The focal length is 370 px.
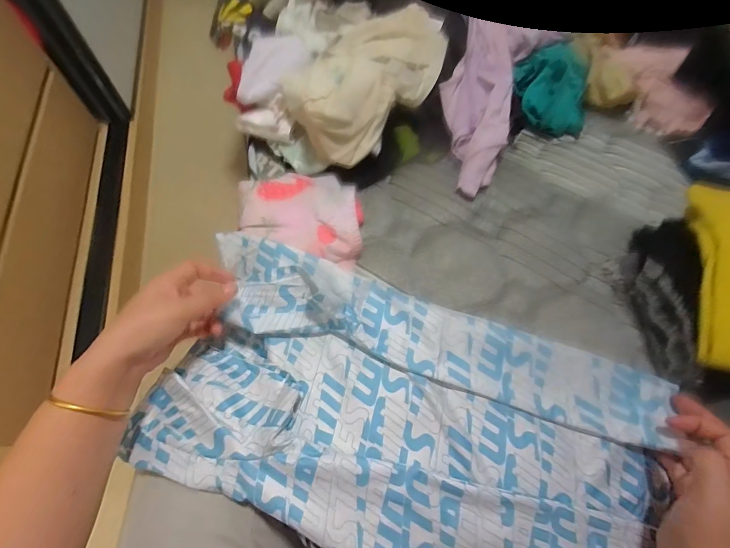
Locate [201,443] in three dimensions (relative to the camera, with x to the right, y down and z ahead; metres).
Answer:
(-0.168, 0.173, 0.377)

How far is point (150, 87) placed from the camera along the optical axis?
1.239 meters

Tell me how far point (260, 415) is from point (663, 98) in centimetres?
81.0

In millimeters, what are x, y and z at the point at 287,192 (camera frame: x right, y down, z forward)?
(-103, -109, 493)

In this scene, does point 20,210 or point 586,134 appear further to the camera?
point 20,210

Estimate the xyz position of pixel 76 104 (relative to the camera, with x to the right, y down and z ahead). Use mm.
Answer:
(-778, -456, 991)

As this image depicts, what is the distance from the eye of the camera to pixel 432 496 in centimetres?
36.5

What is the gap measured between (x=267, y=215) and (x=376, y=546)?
382 millimetres

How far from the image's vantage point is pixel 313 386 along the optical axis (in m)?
0.414

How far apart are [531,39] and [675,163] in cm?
32.0

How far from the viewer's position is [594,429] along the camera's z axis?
0.393 meters

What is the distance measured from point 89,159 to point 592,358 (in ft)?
4.081

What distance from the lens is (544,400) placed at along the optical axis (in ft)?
1.348

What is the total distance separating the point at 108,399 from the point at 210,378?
0.099 m

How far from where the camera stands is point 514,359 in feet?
1.380

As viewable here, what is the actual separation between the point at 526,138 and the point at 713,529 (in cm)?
52.8

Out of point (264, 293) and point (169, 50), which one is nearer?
point (264, 293)

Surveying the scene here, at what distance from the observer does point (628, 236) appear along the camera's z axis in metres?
0.506

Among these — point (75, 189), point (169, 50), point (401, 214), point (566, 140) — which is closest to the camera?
point (401, 214)

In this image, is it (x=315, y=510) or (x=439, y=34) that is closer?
(x=315, y=510)

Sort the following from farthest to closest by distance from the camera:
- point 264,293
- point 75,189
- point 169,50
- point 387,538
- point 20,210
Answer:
point 169,50, point 75,189, point 20,210, point 264,293, point 387,538

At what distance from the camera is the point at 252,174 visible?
55.1 centimetres

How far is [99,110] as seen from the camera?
3.571 ft
